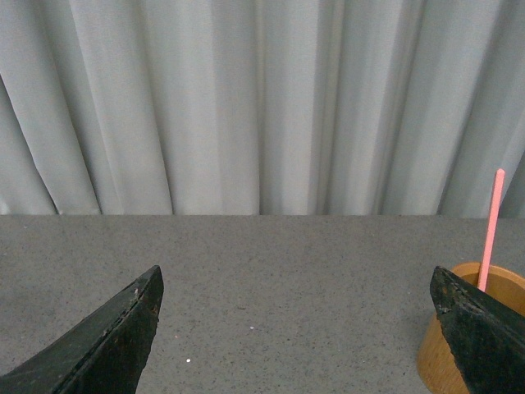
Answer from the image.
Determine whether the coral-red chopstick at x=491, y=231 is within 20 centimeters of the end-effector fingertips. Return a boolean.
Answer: false
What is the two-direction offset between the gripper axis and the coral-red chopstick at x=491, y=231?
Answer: right 21.2 centimeters and down 11.1 centimeters
